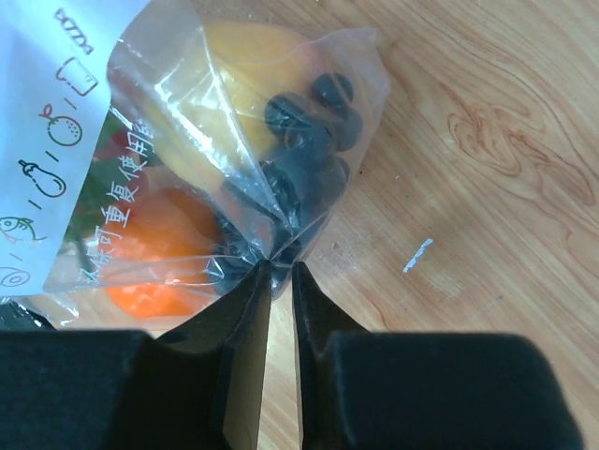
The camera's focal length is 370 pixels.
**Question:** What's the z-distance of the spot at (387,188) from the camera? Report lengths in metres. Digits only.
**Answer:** 0.211

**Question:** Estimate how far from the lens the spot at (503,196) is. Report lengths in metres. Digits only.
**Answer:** 0.193

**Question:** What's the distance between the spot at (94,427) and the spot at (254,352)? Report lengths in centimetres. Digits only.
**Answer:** 6.9

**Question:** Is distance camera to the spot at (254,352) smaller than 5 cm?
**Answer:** no

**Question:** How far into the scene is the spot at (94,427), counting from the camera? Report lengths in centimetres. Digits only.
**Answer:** 2.9

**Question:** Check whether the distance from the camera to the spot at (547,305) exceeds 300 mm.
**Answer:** no

